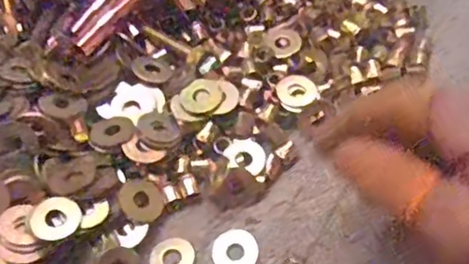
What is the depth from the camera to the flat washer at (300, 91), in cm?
30.7
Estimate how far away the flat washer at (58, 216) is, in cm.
25.7
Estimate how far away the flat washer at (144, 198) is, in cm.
28.0
